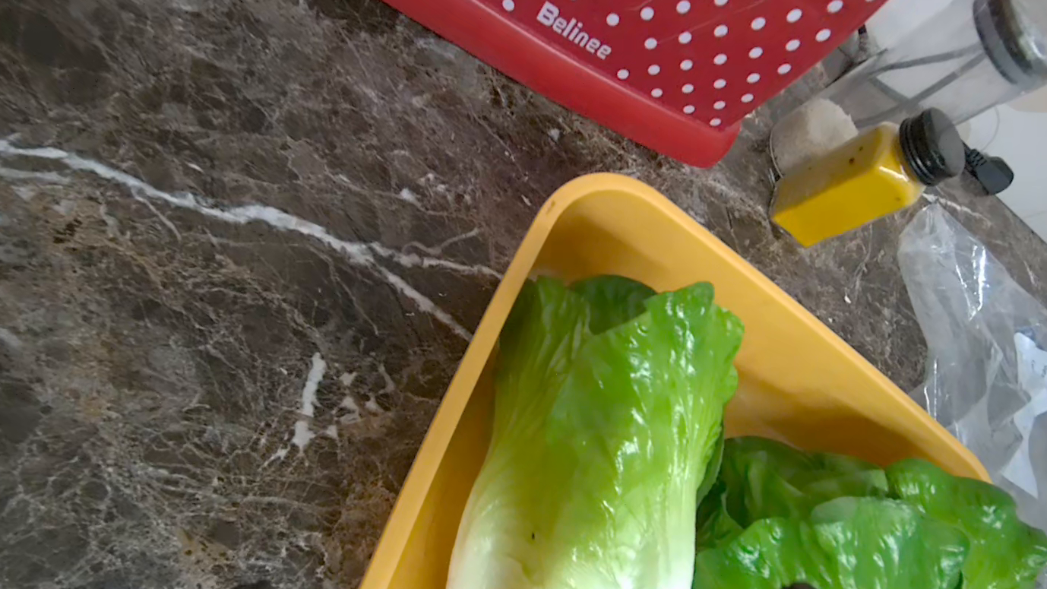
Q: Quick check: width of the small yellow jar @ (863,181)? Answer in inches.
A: 2.0 in
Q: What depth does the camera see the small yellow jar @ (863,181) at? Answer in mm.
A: 327 mm
